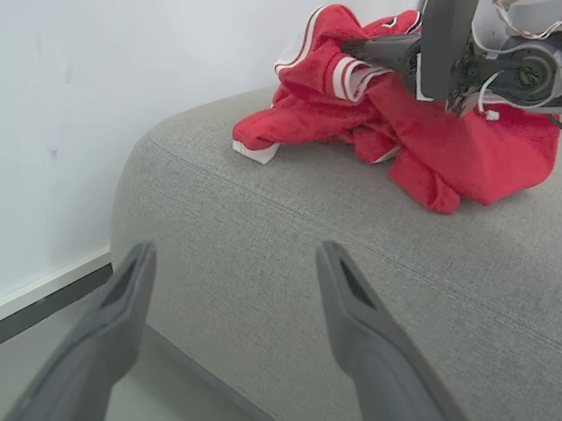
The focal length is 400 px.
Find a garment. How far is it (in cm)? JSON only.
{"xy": [475, 158], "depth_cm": 32.4}
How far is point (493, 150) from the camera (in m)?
0.334
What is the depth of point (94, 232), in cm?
61.9
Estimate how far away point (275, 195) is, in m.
0.360
